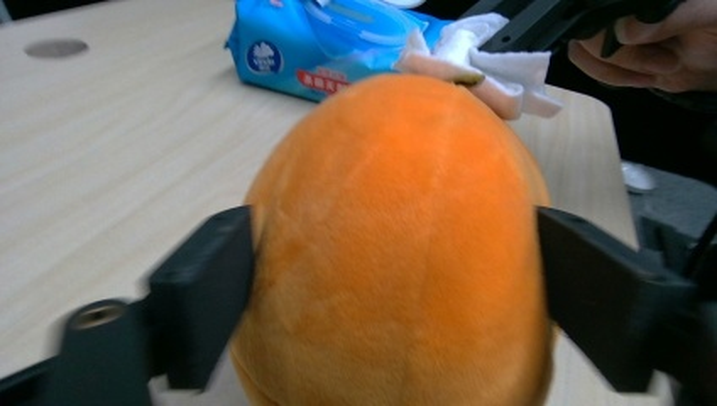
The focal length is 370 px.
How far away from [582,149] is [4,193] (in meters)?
0.421

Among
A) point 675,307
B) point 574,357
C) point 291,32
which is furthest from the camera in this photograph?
point 291,32

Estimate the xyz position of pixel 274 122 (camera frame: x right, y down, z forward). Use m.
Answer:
(-0.067, -0.065, 0.296)

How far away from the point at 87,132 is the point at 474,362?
0.978ft

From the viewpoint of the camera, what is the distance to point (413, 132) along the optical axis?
0.267ft

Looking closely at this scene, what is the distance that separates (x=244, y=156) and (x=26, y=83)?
0.668 feet

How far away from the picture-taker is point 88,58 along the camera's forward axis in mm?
341

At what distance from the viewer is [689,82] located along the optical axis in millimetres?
205

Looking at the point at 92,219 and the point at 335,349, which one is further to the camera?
the point at 92,219

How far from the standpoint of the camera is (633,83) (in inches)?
7.99

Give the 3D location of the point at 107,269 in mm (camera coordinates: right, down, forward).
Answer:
(-125, 33, 182)

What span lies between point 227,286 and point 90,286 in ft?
0.480

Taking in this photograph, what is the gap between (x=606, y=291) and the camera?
0.070 metres

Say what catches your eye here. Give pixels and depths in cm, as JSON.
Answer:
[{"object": "plush", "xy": [393, 246], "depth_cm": 7.4}]

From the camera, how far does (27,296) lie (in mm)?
167

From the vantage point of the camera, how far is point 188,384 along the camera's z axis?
2.50 inches

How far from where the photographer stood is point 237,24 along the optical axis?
30.2 cm

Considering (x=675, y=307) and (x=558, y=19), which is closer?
(x=675, y=307)
